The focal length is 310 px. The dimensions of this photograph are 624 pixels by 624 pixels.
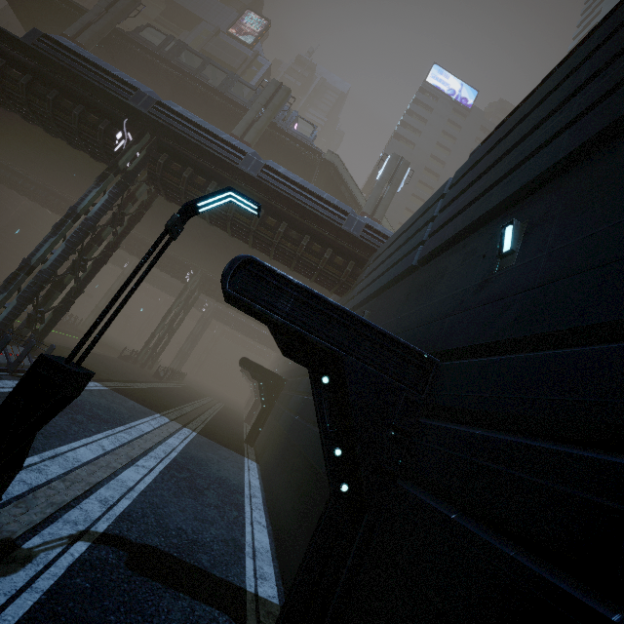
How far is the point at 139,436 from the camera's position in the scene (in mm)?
11391

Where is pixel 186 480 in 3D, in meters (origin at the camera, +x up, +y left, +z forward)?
(-5.15, 3.83, 9.55)

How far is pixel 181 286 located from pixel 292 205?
38567 mm

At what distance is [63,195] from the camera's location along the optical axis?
3438 cm

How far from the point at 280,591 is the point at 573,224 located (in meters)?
8.32

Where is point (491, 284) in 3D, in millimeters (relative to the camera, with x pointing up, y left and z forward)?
(461, -2982, 5172)

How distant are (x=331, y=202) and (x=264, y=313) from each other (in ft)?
43.0

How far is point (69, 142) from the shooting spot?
16984 mm

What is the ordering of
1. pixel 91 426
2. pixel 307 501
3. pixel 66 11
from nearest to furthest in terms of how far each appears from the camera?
pixel 307 501 < pixel 91 426 < pixel 66 11

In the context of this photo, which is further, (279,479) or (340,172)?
(340,172)

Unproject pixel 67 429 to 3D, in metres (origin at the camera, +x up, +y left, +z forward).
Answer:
(-3.29, 6.83, 8.73)

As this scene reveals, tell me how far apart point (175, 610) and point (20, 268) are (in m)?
15.0

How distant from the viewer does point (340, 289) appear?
17516 mm

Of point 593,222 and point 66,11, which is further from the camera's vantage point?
point 66,11

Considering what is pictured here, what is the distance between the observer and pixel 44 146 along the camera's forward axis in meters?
24.2

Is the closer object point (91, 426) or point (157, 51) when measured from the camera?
point (91, 426)

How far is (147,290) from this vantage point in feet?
218

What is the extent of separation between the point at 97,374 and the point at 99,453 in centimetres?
1161

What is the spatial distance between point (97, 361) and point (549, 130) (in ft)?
88.8

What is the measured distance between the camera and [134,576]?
4789 millimetres

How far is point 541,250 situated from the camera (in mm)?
4461

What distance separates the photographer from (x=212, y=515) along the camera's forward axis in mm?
8133

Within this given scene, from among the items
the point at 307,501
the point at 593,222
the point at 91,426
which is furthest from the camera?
the point at 91,426
